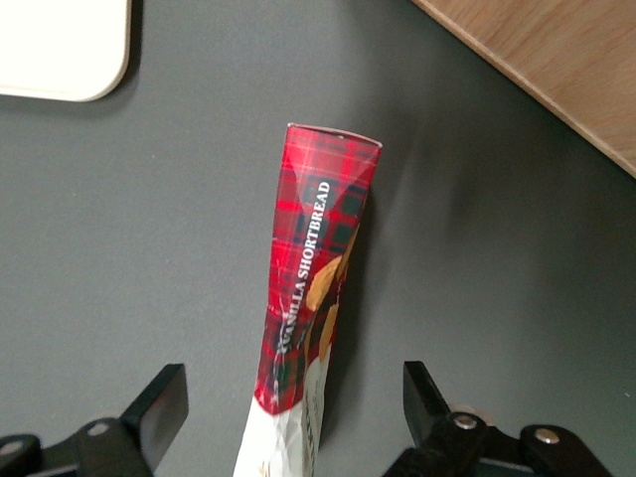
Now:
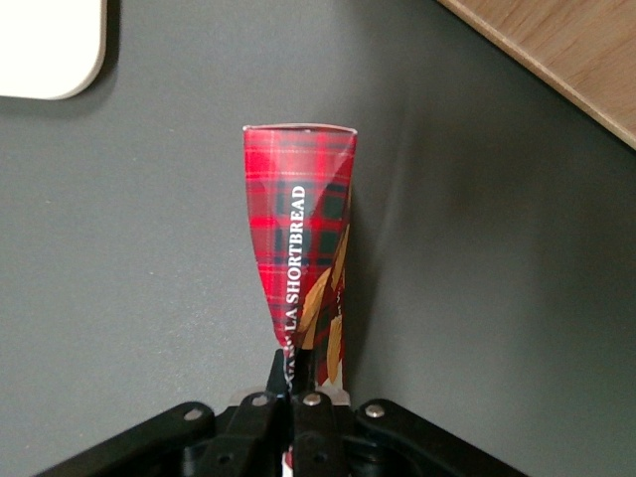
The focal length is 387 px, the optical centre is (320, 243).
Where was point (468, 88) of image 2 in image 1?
[459, 97]
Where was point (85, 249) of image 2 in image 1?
[107, 238]
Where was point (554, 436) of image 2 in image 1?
[530, 416]
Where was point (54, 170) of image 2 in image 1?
[80, 165]
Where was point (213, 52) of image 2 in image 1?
[226, 60]
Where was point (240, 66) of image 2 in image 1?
[251, 73]
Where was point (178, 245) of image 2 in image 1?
[191, 236]
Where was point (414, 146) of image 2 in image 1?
[409, 149]
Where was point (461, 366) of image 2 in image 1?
[447, 350]
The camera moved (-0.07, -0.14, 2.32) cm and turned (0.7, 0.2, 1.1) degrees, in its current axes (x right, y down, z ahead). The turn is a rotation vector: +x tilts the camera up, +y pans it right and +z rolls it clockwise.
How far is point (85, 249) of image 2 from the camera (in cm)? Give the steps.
In image 1: (107, 238)
Lens distortion: small
With the camera's turn undone = (107, 238) rotated by (-0.7, -0.2, -1.1) degrees = (105, 247)
Disparity in x = 105 − 85 = 20 px
Pixels from centre = 105 − 320 = -215 px
Depth = (focal length × move right − pixels from centre × move ahead) / disparity = (387 × (-0.07) − (-215) × 2.32) / 20 = (-27.09 − (-498.8)) / 20 = 471.71 / 20 = 23.6 cm
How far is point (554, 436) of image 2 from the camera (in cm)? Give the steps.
In image 1: (530, 416)
Lens distortion: small
With the camera's turn undone = (530, 416) rotated by (-0.7, -0.2, -1.1) degrees = (533, 417)
Disparity in x = 533 − 554 = -21 px
Pixels from centre = 533 − 320 = 213 px
Depth = (focal length × move right − pixels from centre × move ahead) / disparity = (387 × (-0.07) − 213 × 2.32) / (-21) = (-27.09 − 494.16) / (-21) = -521.25 / (-21) = 24.8 cm
